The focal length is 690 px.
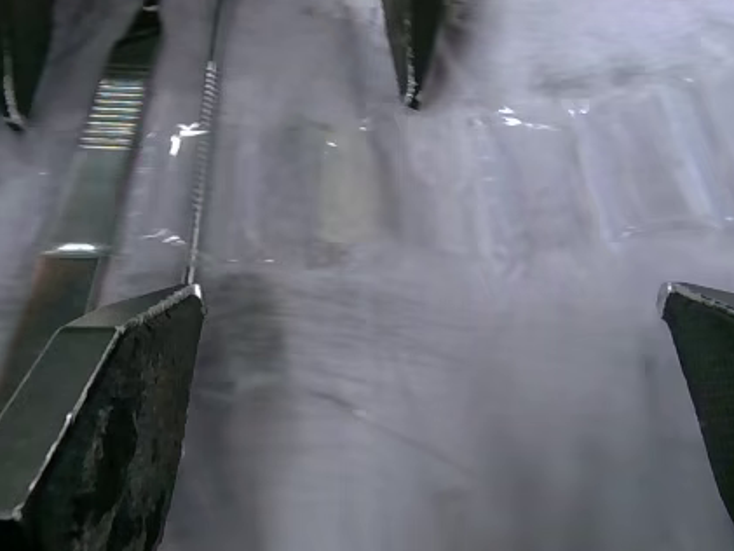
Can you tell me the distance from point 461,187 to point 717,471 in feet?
0.19

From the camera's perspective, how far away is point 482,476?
0.317 feet

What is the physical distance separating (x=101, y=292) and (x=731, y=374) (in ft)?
0.30

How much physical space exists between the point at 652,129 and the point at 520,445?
0.06m

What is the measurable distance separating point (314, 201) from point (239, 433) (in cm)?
4.1

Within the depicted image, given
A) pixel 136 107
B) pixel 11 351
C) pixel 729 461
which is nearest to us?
pixel 729 461

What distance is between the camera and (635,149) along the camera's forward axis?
0.12 m

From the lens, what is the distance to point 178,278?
0.361 ft

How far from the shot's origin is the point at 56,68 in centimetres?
13.7

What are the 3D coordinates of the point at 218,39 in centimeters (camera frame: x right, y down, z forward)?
(-3.1, -4.9, 14.1)

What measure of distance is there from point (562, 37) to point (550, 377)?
7.4cm

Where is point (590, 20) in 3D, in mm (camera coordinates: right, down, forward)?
(46, -53, 139)

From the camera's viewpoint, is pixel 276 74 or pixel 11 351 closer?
pixel 11 351

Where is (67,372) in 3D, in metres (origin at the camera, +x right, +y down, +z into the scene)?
(-0.029, 0.009, 0.066)

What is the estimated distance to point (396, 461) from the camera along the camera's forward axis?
100 millimetres

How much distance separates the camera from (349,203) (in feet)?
0.39

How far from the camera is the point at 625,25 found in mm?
137

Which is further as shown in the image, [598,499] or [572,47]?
[572,47]

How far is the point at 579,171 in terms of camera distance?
120mm

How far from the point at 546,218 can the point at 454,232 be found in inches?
0.63

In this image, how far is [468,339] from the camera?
0.11 meters

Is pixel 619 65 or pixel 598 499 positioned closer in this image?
pixel 598 499

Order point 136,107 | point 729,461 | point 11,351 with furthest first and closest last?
point 136,107, point 11,351, point 729,461
